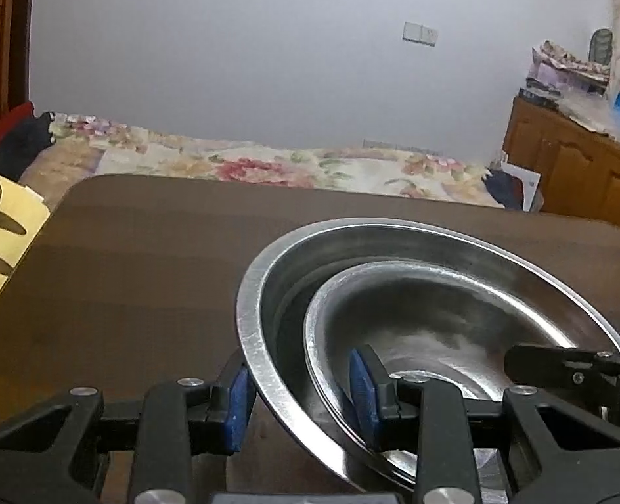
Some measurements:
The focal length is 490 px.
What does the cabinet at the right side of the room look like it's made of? It looks like it is made of brown wood.
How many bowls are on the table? Two bowls
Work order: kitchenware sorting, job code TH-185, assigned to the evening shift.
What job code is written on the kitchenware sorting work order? TH-185
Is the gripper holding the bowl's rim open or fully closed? Open, with a gap between the fingers
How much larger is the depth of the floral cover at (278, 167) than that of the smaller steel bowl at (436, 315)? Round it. 1.12 metres
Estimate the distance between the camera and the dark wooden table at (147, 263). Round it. 0.32 metres
